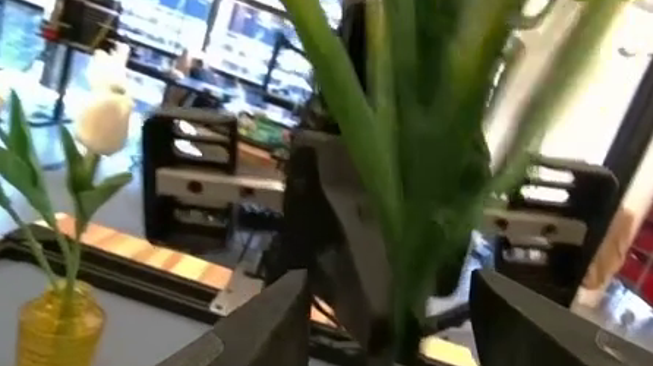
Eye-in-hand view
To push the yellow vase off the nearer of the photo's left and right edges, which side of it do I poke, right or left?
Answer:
right
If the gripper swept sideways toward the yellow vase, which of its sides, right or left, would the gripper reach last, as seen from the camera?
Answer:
left
